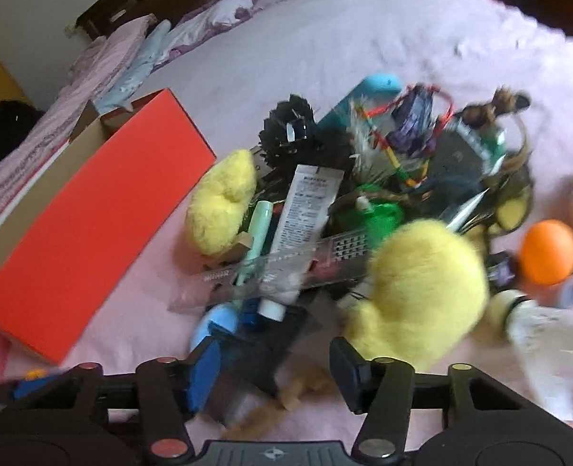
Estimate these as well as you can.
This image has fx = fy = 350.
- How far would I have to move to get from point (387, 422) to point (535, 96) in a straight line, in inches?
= 15.6
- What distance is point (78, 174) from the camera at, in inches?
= 12.6
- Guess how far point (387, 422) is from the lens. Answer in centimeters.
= 6.2
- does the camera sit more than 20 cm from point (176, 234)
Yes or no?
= yes
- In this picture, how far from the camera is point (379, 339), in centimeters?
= 16.4
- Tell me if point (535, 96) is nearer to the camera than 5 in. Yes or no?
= no
